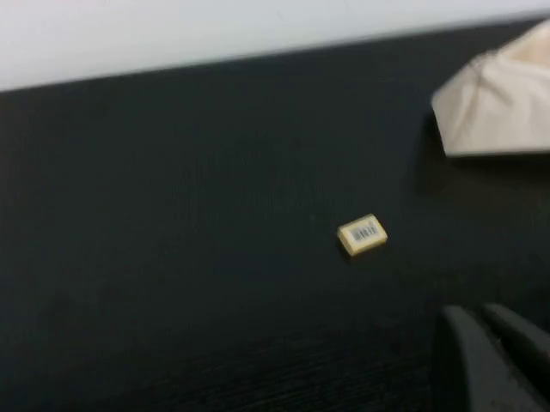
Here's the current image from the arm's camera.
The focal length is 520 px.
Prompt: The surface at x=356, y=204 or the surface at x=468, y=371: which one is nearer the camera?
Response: the surface at x=468, y=371

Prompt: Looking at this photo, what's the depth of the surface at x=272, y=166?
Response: roughly 48.1 centimetres

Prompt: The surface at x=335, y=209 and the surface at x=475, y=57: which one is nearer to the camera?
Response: the surface at x=335, y=209

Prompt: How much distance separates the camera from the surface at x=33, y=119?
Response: roughly 49.9 centimetres

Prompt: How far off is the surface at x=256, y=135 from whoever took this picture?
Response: roughly 50.0 centimetres

